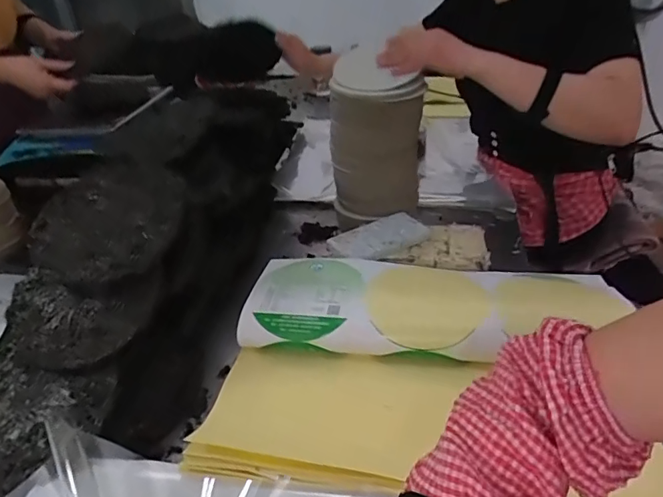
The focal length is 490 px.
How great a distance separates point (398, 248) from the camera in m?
0.761

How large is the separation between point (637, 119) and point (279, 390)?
76.2cm

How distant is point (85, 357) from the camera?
0.564 metres

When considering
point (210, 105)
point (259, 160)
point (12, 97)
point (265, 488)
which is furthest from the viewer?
point (12, 97)

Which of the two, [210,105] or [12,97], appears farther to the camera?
[12,97]

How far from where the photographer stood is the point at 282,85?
172.2cm

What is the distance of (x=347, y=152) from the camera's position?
2.571 ft

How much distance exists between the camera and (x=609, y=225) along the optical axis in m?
1.035

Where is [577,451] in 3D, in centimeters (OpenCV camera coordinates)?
(14.9, 12.3, 29.6)

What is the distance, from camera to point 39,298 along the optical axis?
60.7 centimetres

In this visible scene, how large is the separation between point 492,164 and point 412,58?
1.382 ft

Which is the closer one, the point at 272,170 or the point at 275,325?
the point at 275,325

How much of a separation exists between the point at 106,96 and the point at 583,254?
3.710ft

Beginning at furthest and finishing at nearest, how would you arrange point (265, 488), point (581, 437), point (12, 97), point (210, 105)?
point (12, 97), point (210, 105), point (265, 488), point (581, 437)

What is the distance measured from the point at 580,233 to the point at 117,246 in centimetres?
90.2

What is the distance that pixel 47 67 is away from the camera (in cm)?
92.1

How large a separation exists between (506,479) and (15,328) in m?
0.572

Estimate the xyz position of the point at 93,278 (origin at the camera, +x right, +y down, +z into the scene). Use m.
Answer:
(-0.288, 0.036, 0.590)

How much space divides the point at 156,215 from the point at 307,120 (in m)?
0.847

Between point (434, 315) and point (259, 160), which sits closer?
point (434, 315)

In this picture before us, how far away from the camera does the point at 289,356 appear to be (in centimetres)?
63.1

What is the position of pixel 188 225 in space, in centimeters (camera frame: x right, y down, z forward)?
(-19.7, -3.2, 67.0)

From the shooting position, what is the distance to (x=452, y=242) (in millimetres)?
767
